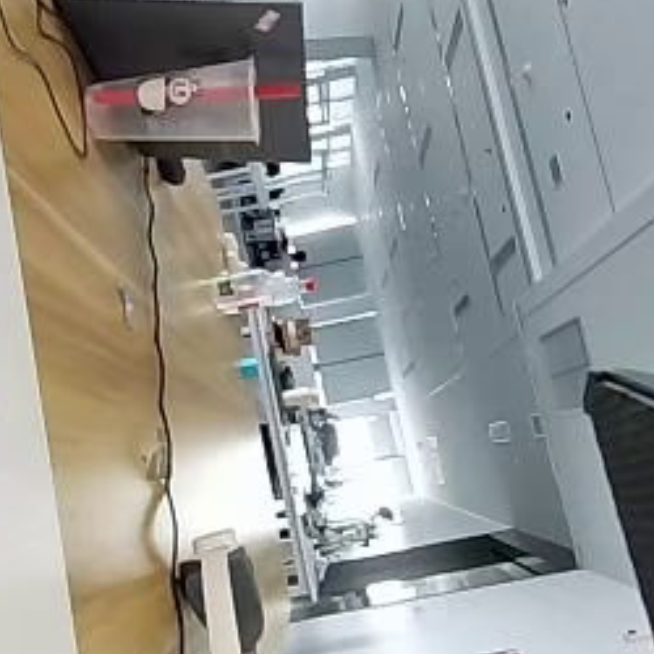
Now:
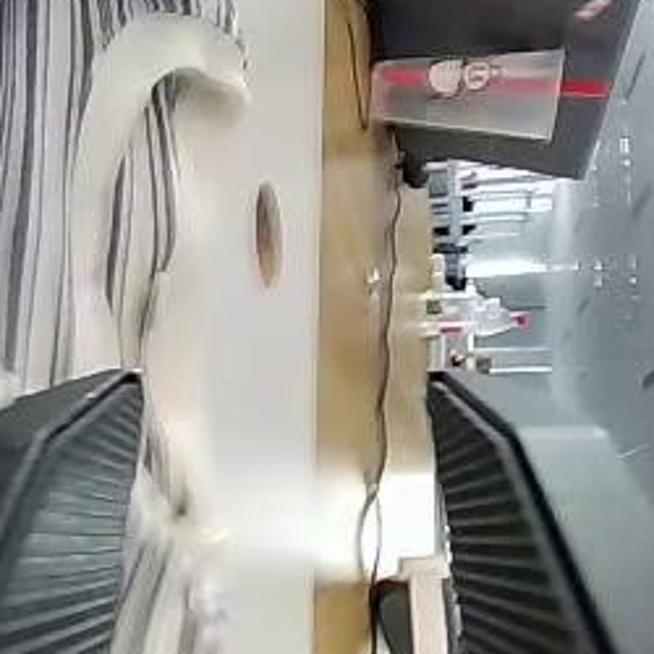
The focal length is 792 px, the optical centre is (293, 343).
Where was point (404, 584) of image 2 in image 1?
[199, 563]
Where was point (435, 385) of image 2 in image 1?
on the gripper
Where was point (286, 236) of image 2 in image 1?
out of view
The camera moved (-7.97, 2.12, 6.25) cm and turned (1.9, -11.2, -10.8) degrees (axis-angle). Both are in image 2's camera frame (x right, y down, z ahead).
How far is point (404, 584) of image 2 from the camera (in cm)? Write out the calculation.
Match in image 1: (199, 563)
Lens distortion: small
Corrected for the turn = (199, 563) rotated by (-1.9, 11.2, 10.8) degrees = (311, 582)
Disparity in x = 311 − 404 = -93 px
Pixels from centre = 311 − 293 = 18 px
Depth = (focal length × move right − pixels from centre × move ahead) / disparity = (792 × (-7.97) − 18 × 6.25) / (-93) = (-6312.24 − 112.5) / (-93) = -6424.74 / (-93) = 69.1 cm
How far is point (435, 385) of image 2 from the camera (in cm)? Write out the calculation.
Match in image 1: it moves with the camera, so can't triangulate
Depth by eye ≈ 10.2 cm
